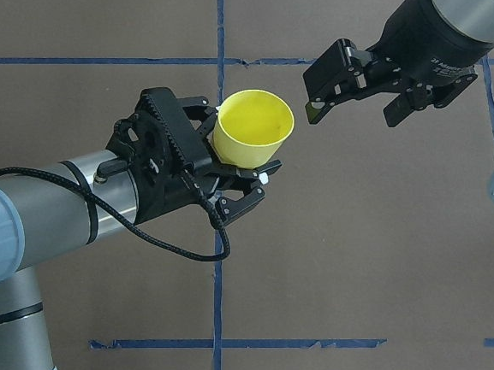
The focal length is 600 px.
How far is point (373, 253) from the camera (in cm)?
79.6
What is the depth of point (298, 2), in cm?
93.5
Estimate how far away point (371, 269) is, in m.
0.791
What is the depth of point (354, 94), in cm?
51.9
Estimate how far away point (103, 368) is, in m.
0.743
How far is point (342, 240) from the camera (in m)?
0.801
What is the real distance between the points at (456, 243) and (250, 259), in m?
0.277
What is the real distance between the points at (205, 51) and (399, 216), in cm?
36.7
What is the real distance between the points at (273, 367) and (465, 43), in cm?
48.5
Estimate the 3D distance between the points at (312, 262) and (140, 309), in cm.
23.2
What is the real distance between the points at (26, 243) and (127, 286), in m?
0.345
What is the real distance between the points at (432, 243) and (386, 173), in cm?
11.1
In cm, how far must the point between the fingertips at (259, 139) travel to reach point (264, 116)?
2.7
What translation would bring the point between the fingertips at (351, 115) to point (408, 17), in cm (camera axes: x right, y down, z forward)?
1.8, -7.2, -13.3
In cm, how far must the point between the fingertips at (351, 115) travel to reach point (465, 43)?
17.0
